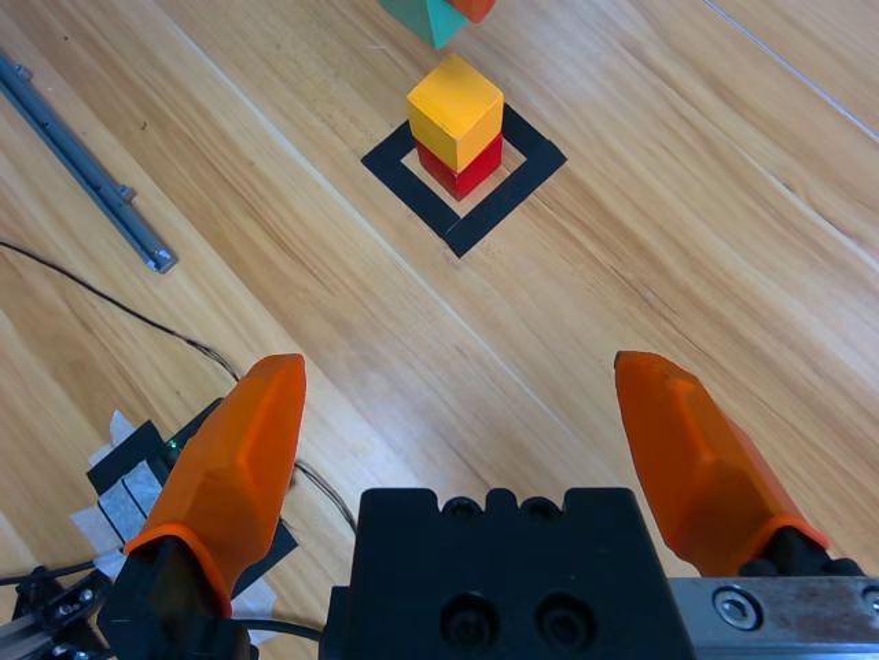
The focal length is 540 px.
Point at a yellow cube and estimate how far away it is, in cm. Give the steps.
Location: (456, 106)
Edge pixels: (423, 80), (488, 145)
Apparent span = sqrt((488 - 423)^2 + (145 - 80)^2) = 92 px
Actual span: about 5.2 cm
Distance = focal length * actual span / apparent span = 540 * 5.2 / 92 = 30.5 cm
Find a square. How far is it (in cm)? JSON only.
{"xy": [462, 233], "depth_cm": 36.8}
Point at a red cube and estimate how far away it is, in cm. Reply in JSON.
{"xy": [459, 184], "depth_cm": 34.9}
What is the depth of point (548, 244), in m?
0.362
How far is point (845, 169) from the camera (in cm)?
35.4
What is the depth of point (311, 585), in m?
0.340
